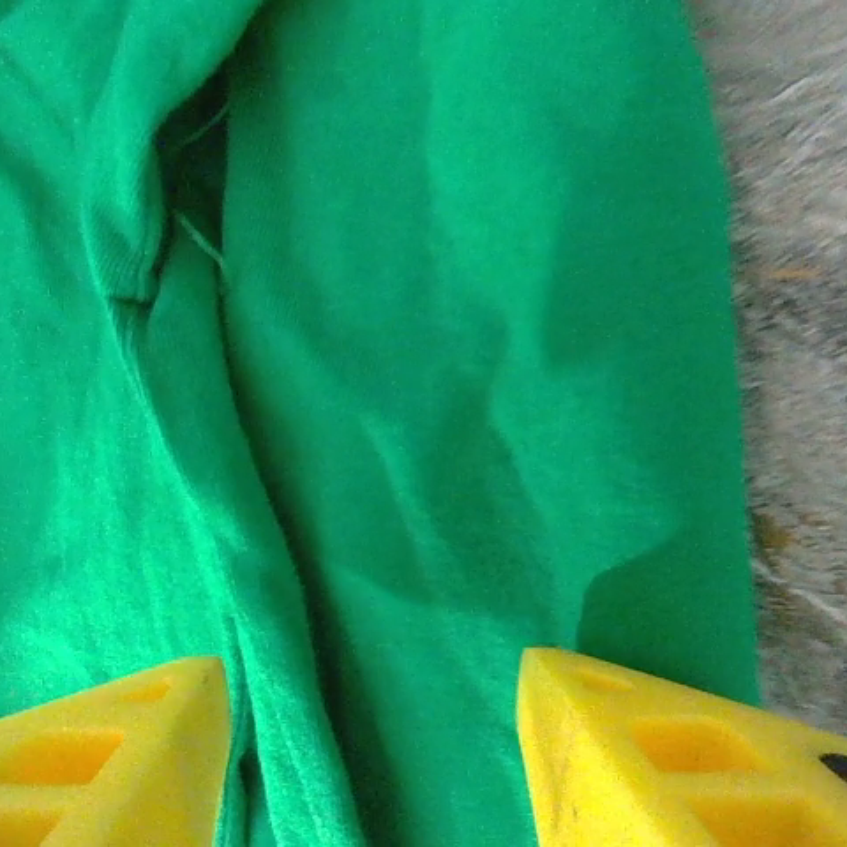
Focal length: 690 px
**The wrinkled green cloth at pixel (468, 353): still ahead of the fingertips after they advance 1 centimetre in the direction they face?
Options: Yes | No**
Yes

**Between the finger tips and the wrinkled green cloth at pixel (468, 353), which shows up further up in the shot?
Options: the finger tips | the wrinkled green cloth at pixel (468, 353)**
the wrinkled green cloth at pixel (468, 353)

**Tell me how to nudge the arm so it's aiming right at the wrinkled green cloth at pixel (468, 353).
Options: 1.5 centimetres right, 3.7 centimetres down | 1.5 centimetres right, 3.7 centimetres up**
1.5 centimetres right, 3.7 centimetres up

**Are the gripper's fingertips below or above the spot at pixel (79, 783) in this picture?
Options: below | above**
above

